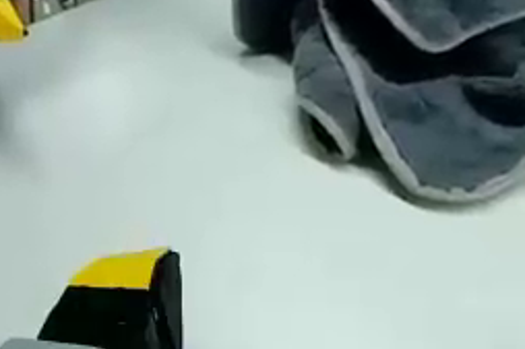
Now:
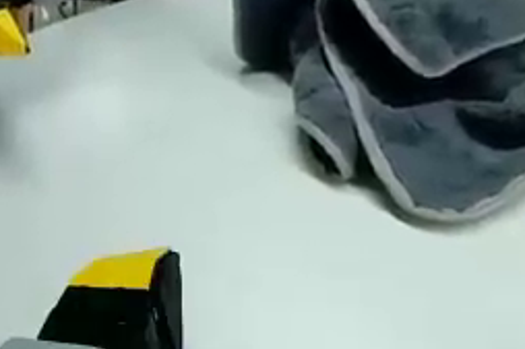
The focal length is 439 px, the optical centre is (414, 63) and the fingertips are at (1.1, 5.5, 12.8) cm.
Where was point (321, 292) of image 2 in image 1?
[323, 279]
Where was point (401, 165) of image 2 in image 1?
[406, 144]
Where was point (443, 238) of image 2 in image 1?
[450, 219]
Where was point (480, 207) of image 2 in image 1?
[490, 186]
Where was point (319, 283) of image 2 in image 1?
[321, 270]
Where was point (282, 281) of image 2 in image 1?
[283, 268]
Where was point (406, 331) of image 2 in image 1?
[411, 319]
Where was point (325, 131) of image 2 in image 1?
[326, 110]
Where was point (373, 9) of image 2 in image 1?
out of view
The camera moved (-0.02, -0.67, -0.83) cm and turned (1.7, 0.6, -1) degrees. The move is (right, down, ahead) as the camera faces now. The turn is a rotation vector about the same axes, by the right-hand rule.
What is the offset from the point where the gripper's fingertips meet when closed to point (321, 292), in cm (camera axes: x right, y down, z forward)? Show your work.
Match in image 1: (323, 279)
Lens distortion: too large to triangulate
Estimated depth ~ 16.5 cm
Right of the camera ~ -4.0 cm
Down from the camera ~ 9.7 cm
Offset = (right, down, depth) - fingertips = (-4.0, 9.7, 16.5) - (1.1, 5.5, 12.8) = (-5.1, 4.2, 3.7) cm
Between the fingers? no
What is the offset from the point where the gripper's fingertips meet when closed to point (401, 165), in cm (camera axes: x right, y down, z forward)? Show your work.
Match in image 1: (406, 144)
Lens distortion: small
Corrected for the turn = (406, 144) rotated by (-1.7, -0.6, 1) degrees = (400, 157)
Shift in y = 157 - 165 = -8 px, too small to triangulate
Estimated depth ~ 22.6 cm
Right of the camera ~ -0.7 cm
Down from the camera ~ 5.4 cm
Offset = (right, down, depth) - fingertips = (-0.7, 5.4, 22.6) - (1.1, 5.5, 12.8) = (-1.8, -0.1, 9.8) cm
Between the fingers? no
